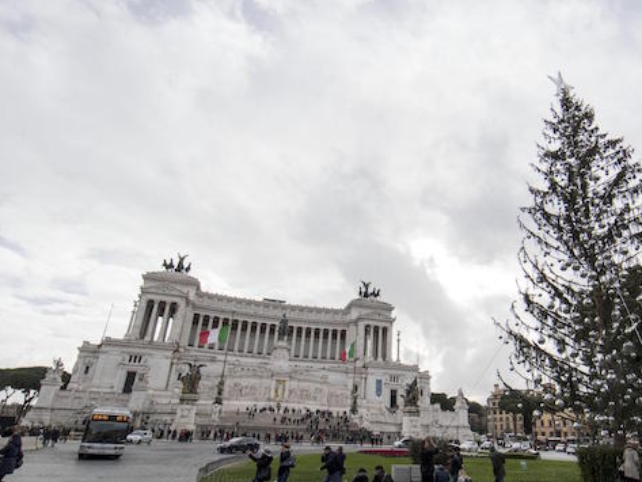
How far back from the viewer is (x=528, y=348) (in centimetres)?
1493

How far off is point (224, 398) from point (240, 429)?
34.3 feet

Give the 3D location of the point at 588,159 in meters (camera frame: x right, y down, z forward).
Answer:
(10.18, -3.11, 16.14)

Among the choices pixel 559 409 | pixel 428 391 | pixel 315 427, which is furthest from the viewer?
pixel 428 391

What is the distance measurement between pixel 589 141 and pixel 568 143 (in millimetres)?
788

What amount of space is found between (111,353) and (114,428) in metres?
47.3

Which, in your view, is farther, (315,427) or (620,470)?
(315,427)

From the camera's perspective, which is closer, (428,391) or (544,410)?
(544,410)

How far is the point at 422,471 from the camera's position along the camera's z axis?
41.6 feet

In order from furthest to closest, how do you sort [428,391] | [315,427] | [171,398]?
1. [428,391]
2. [171,398]
3. [315,427]

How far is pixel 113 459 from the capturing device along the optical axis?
76.3 ft

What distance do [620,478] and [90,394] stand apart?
60058mm

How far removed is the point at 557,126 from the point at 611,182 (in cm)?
329

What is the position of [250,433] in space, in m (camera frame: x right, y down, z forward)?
(-6.15, 17.73, 43.25)

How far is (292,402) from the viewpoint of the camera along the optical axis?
5707cm

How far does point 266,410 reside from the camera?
51617 mm

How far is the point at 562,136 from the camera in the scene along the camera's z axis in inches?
677

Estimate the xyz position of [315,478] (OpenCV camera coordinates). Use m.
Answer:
(-0.09, 8.50, 16.46)

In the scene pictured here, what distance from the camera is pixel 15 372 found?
8190cm

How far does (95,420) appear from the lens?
2405cm

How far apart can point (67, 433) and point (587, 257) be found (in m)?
42.7

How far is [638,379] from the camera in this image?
1329 cm

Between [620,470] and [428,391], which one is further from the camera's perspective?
[428,391]
